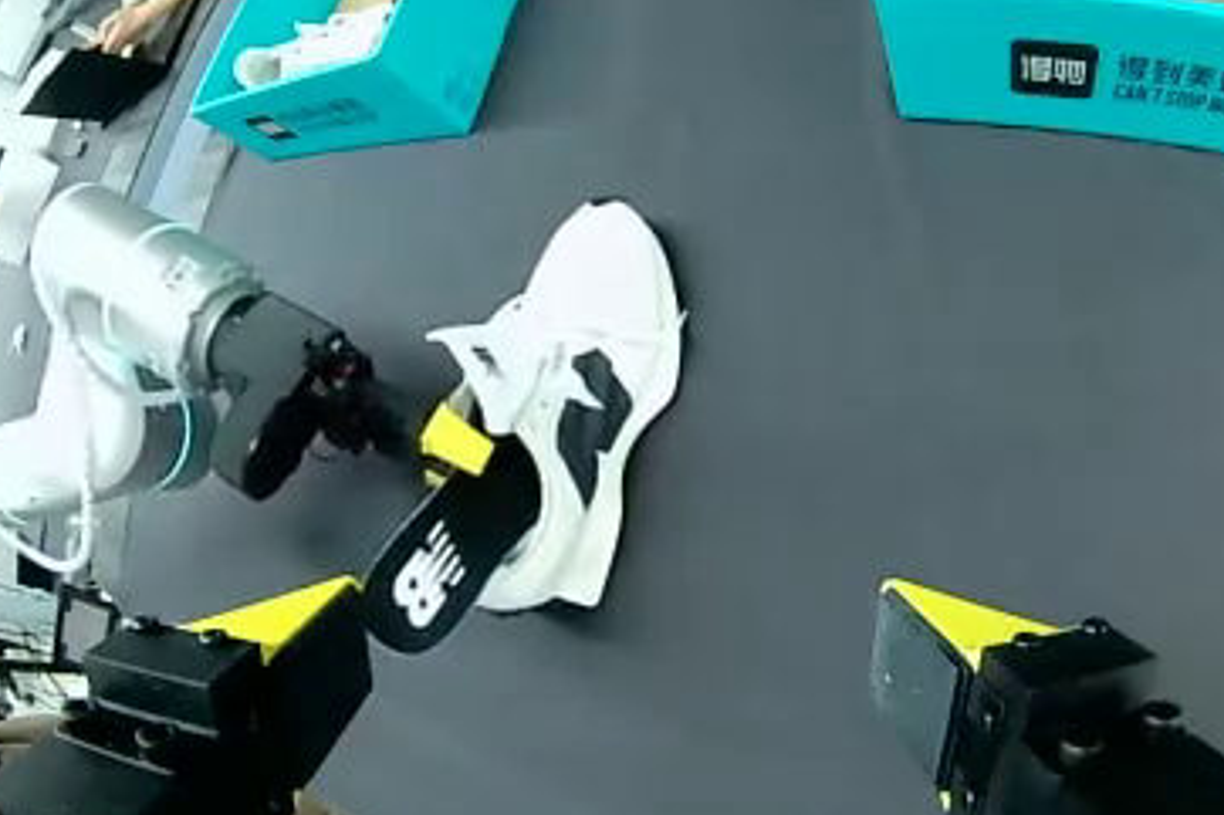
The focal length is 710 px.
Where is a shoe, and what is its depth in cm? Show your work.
Pixel: (603, 333)
Opposite edges: (543, 253), (605, 582)
Size in the image = sqrt((605 - 543)**2 + (582 - 253)**2) = 335 px
Actual size ~ 23.5 cm
Depth = focal length * actual size / size in the image = 710 * 23.5 / 335 = 49.8 cm
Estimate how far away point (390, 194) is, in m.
0.687
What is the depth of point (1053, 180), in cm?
40.5
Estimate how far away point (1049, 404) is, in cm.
37.3
